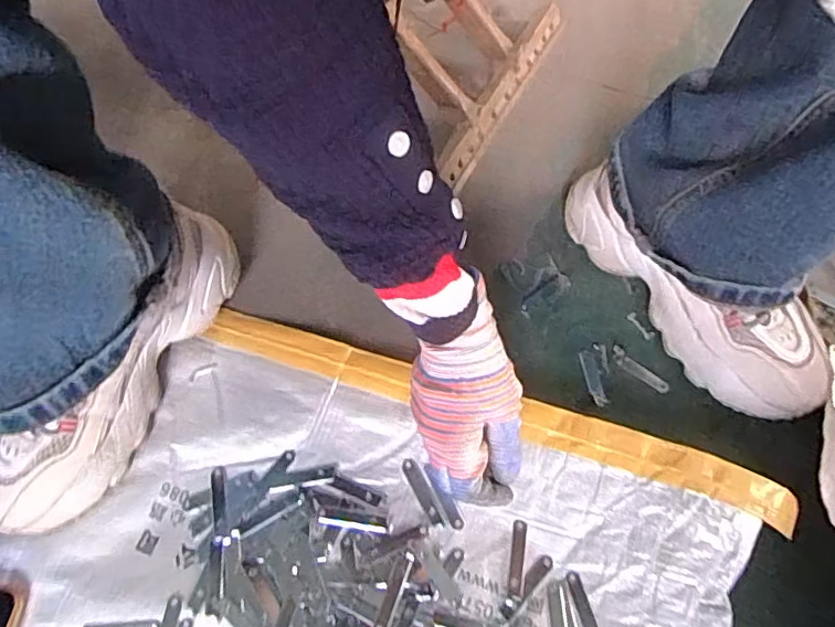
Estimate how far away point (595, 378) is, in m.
0.490
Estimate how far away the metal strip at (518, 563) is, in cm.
42.5
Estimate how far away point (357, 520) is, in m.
0.432
